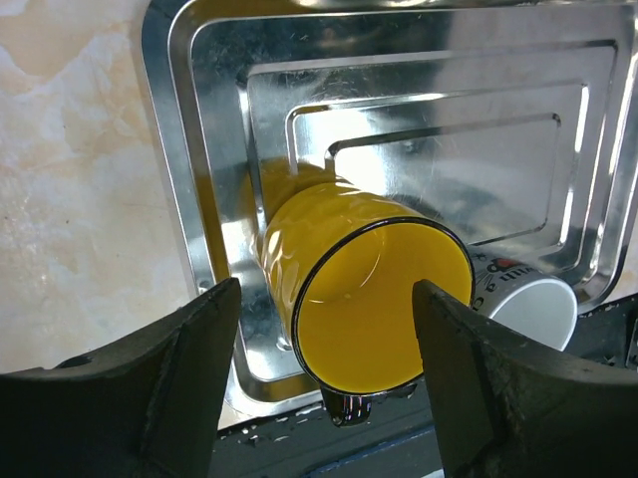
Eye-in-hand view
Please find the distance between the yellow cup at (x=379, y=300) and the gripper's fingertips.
0.087 m

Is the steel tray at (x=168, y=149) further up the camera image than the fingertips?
yes

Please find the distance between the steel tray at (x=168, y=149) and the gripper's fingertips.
0.106 m

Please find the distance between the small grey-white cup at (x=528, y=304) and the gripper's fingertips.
0.120 m

